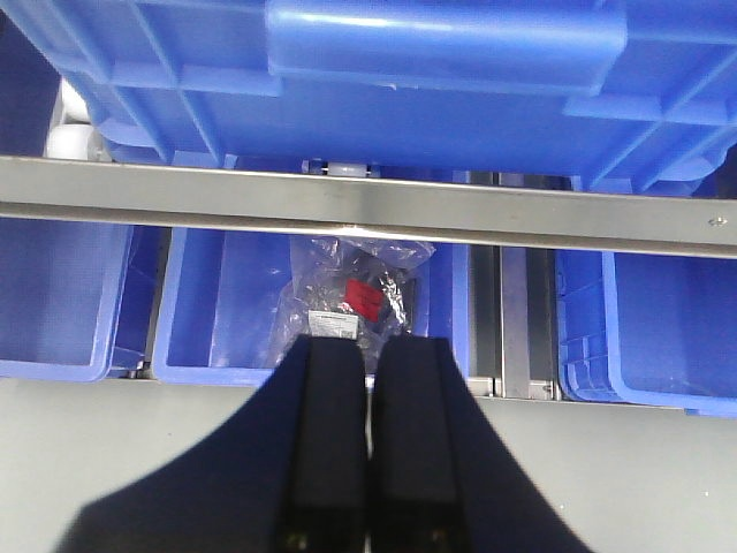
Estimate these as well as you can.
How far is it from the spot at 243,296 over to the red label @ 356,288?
Approximately 0.180 metres
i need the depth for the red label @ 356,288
Approximately 0.779 metres
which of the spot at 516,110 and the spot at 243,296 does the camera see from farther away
The spot at 243,296
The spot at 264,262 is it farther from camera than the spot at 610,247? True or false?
True
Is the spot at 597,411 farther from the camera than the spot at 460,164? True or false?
True
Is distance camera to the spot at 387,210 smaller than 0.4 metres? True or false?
True
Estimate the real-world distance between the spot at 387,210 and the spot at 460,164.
Approximately 0.045 metres
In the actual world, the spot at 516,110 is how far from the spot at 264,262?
Approximately 0.652 metres
